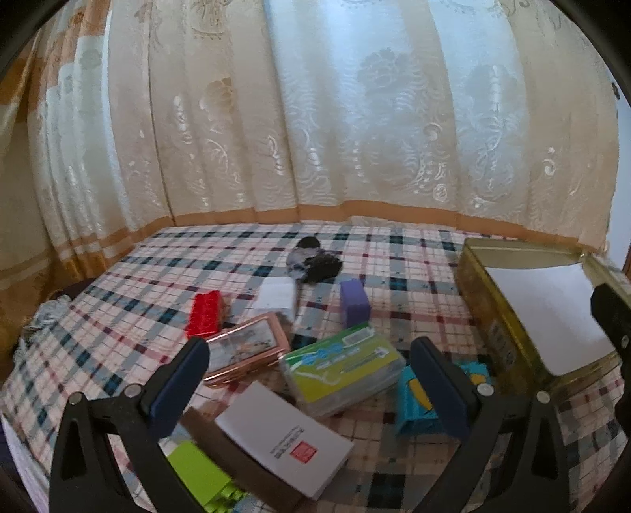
The camera's distance to point x=428, y=342 comes out to 9.2 centimetres.
The rose-gold framed case at x=245, y=349 and the purple block at x=353, y=302 are 9.2 centimetres apart.
Seen from the camera, the teal box at x=417, y=406 lies at a depth of 11.3 centimetres.
The image puts point x=279, y=169 at a depth of 38.5 centimetres.
The white card box at x=284, y=436 lies at roughly 11.1 centimetres from the camera.
The Euclidean distance from the teal box at x=417, y=406 to the white card box at x=284, y=436 measures 7.8 centimetres.
Measured from the camera, the red brick at x=205, y=317 is 21.3 centimetres away.
From the camera, point x=424, y=296 is more distant than point x=139, y=365 by 5.6 centimetres.
